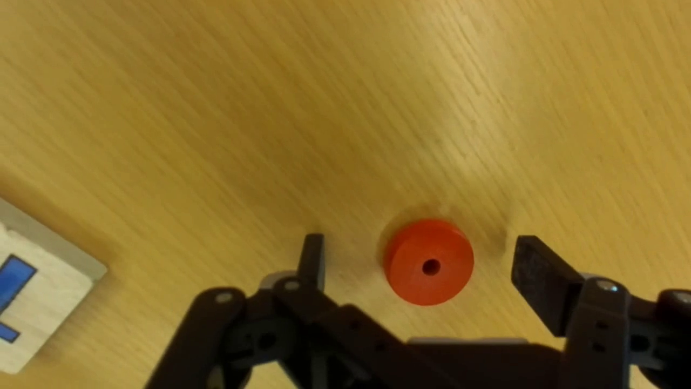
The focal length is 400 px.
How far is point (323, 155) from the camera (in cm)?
15.3
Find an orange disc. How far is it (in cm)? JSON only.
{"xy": [429, 250], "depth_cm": 16.0}
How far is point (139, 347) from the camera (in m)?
0.17
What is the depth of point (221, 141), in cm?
14.7
